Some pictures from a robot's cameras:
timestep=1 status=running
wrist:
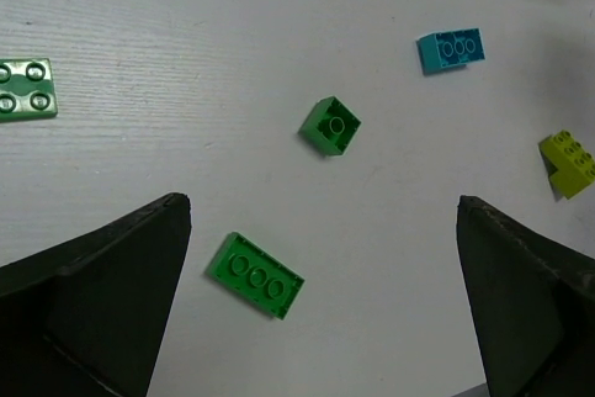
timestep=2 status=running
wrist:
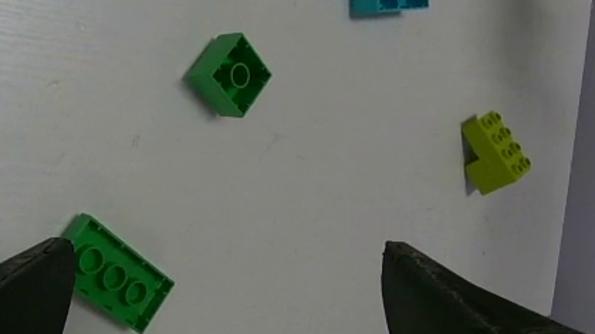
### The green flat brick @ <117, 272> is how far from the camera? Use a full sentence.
Looking through the camera, the green flat brick @ <117, 272> is about 276mm away.

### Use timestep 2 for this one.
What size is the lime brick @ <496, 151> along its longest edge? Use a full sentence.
End to end, the lime brick @ <496, 151> spans about 69mm.

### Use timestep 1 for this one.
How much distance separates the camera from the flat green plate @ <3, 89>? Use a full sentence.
The range from the camera to the flat green plate @ <3, 89> is 256mm.

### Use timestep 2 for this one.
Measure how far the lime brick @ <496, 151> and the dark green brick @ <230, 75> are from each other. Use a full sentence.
The direct distance between the lime brick @ <496, 151> and the dark green brick @ <230, 75> works out to 304mm.

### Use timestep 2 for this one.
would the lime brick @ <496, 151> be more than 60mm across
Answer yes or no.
no

